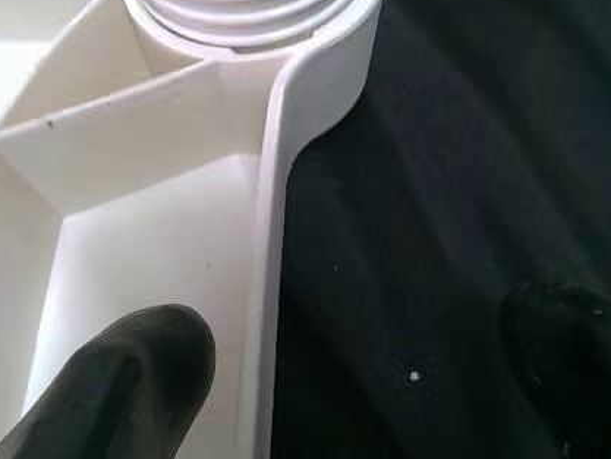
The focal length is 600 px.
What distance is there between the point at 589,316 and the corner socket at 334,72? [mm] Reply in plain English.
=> Straight-line distance, the point at 589,316 to the corner socket at 334,72: 69 mm.
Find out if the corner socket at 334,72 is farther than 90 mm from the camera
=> Yes
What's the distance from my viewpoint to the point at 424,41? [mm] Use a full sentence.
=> The camera sees the point at 424,41 at a depth of 155 mm.
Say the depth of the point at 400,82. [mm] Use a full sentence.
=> The camera is separated from the point at 400,82 by 149 mm.
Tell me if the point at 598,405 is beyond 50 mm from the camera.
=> Yes
